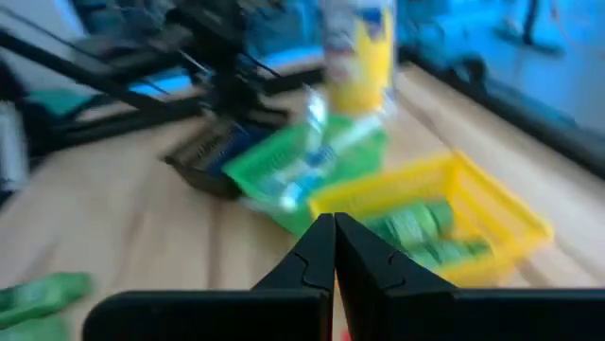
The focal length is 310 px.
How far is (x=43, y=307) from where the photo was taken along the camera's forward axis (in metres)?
0.282

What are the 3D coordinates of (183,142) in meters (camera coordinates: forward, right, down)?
(0.421, -0.172, -0.039)

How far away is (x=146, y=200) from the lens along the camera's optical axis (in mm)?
425

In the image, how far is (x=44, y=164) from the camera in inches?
22.67

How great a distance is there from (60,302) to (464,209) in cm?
39.4

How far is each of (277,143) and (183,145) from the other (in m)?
0.140

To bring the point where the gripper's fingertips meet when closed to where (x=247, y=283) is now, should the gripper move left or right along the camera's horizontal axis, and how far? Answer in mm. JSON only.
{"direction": "left", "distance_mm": 68}

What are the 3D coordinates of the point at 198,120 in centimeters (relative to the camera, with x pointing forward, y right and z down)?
(60.7, -22.0, -9.9)

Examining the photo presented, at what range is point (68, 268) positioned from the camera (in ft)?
1.135

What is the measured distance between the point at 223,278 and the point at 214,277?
0.42 inches

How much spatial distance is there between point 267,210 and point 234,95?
33.5cm

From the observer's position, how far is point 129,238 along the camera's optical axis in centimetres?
36.9

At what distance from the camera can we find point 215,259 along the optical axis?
0.319m

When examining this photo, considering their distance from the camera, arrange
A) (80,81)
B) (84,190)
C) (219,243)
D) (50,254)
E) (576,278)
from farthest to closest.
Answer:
1. (80,81)
2. (84,190)
3. (50,254)
4. (219,243)
5. (576,278)

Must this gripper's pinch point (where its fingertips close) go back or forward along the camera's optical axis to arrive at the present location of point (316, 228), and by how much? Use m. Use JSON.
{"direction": "back", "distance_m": 0.020}

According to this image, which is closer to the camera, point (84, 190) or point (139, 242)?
point (139, 242)

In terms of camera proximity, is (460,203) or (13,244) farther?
(13,244)

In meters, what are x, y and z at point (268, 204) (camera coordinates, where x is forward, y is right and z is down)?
(0.286, -0.037, 0.031)

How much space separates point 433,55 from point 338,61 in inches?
10.97

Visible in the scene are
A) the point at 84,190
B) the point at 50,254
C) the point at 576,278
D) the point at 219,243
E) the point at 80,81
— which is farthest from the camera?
the point at 80,81

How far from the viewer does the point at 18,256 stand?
14.89 inches

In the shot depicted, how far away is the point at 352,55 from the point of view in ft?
1.412

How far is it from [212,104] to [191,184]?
233mm

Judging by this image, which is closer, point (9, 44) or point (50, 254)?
point (50, 254)

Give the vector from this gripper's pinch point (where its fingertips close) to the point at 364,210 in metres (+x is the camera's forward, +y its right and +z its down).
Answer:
(0.182, 0.043, 0.020)

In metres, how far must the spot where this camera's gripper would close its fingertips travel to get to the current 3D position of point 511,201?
0.198

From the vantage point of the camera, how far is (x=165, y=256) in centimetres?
33.4
